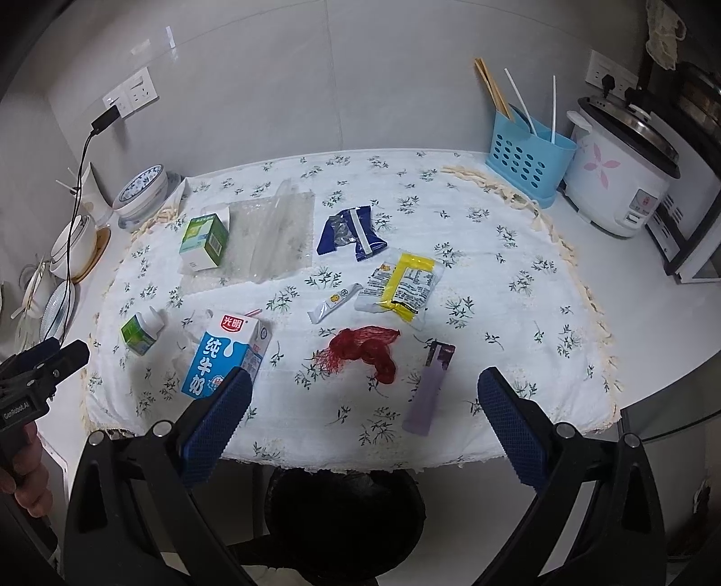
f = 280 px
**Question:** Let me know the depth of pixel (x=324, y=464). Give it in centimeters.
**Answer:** 24.1 centimeters

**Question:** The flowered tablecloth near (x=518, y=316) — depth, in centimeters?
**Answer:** 31.5 centimeters

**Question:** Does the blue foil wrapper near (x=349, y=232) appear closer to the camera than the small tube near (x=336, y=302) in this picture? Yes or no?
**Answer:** no

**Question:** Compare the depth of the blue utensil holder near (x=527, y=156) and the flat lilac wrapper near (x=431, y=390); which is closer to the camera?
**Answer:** the flat lilac wrapper

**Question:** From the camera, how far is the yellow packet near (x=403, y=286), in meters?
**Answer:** 0.325 meters

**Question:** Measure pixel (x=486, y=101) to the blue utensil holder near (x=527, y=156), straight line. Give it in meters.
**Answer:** 0.155 meters

